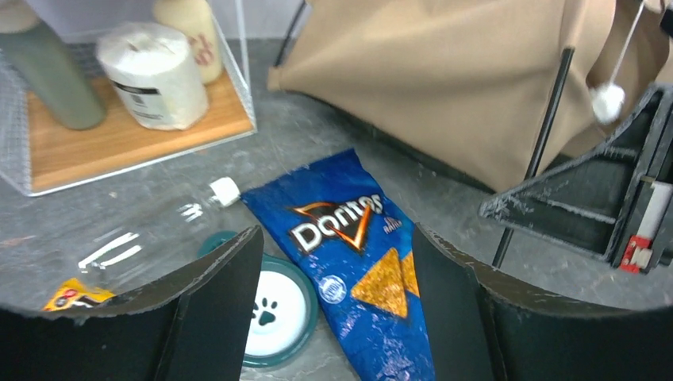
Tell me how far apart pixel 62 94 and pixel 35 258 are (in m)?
0.206

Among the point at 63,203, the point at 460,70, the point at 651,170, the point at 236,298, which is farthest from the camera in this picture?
the point at 63,203

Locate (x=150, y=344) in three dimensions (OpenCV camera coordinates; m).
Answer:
(-0.034, 0.027, 0.060)

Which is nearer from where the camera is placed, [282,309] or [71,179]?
[282,309]

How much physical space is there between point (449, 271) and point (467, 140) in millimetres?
269

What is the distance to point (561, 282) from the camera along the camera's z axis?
452 millimetres

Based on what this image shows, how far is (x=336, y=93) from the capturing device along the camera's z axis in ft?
1.484

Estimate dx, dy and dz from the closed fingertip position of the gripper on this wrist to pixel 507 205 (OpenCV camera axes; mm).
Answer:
(117, -8, 88)

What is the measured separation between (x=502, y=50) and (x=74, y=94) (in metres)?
0.506

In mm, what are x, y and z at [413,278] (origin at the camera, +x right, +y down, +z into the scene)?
(82, 101, 397)

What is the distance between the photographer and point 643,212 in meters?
0.176

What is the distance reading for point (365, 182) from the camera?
47.8 centimetres

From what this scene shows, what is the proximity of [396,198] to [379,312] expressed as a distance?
0.181m

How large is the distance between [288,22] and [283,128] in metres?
0.254

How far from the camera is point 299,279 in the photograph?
1.250 feet

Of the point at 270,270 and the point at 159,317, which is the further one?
the point at 270,270

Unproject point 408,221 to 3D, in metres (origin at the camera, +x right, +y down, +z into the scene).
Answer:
(0.087, 0.040, 0.449)

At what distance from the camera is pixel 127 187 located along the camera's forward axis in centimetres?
45.6

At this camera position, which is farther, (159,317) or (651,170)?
(651,170)

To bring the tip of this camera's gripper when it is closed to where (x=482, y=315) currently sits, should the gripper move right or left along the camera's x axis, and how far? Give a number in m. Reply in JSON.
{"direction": "right", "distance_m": 0.033}

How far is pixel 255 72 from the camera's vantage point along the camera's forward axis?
1.977ft

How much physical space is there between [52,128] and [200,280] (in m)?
0.551

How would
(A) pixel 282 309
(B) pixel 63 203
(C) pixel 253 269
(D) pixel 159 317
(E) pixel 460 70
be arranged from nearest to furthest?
(D) pixel 159 317 < (C) pixel 253 269 < (E) pixel 460 70 < (A) pixel 282 309 < (B) pixel 63 203

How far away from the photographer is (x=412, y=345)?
358 mm

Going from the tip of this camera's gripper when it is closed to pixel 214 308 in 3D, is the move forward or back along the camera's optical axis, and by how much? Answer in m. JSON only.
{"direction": "back", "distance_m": 0.058}

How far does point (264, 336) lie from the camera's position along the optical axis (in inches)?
14.09

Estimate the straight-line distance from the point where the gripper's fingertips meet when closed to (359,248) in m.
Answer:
0.252
